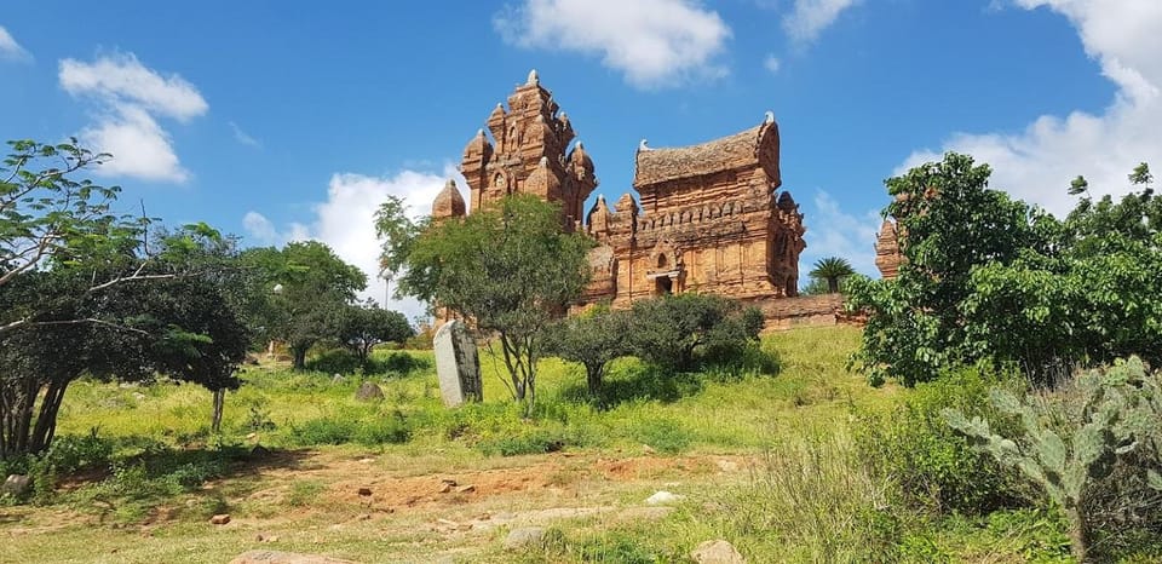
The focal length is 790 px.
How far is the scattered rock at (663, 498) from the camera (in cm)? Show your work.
Endpoints: (645, 500), (681, 497)
Actual span ≈ 38.1 cm
Span in the image = √((681 − 645)² + (500 − 497)²) = 36 px
Depth = focal length × actual span / span in the image = 790 × 38.1 / 36 = 836.1 cm
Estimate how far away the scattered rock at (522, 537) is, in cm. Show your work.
Endpoints: (504, 540), (544, 535)
Actual span ≈ 31.2 cm
Span in the image = √((544 − 504)² + (540 − 535)²) = 40 px
Depth = focal length × actual span / span in the image = 790 × 31.2 / 40 = 616.2 cm
